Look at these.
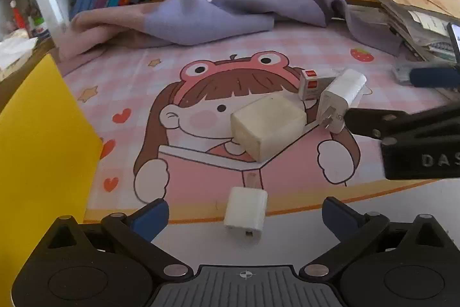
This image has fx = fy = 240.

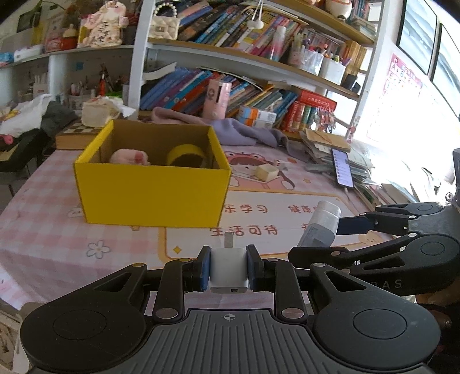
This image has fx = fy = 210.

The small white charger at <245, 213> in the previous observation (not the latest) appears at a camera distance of 147mm.
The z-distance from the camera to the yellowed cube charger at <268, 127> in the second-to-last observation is 189mm.
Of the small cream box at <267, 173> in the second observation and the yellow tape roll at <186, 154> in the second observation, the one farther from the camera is the small cream box.
